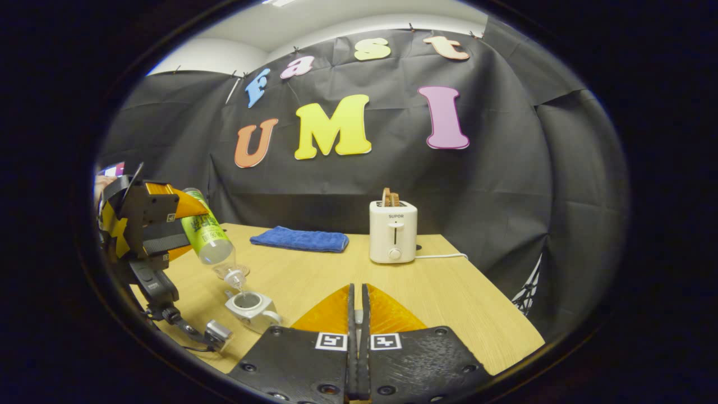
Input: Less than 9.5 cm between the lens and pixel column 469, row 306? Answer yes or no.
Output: No.
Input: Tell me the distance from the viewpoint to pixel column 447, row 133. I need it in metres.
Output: 0.510 m.
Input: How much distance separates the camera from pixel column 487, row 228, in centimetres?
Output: 54.1 cm.
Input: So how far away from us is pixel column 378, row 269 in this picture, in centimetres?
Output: 41.8 cm.
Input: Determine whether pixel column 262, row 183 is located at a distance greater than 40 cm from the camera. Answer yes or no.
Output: Yes.
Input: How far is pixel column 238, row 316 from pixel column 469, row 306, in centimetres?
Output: 35.8 cm.
